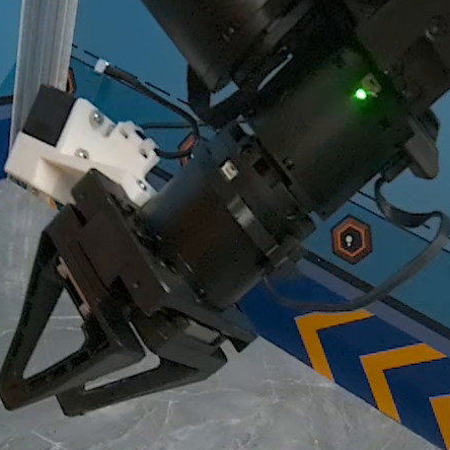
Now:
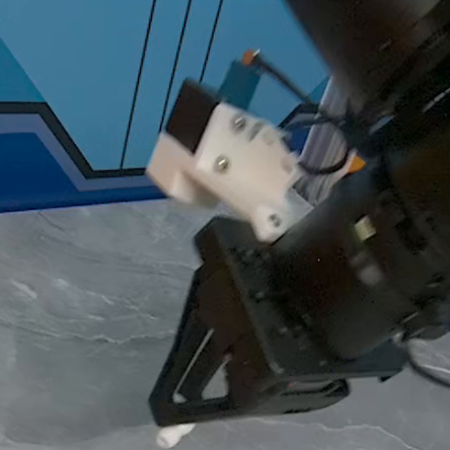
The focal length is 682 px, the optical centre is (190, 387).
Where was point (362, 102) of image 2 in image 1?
moved
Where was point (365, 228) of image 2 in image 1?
moved
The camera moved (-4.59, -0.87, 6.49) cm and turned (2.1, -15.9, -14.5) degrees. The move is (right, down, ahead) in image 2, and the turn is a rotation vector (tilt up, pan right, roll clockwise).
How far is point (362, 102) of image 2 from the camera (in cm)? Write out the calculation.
In image 1: it moved, so can't triangulate
Depth by eye ≈ 22.6 cm
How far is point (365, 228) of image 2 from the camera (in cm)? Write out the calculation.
In image 1: it moved, so can't triangulate
Depth by eye ≈ 23.8 cm
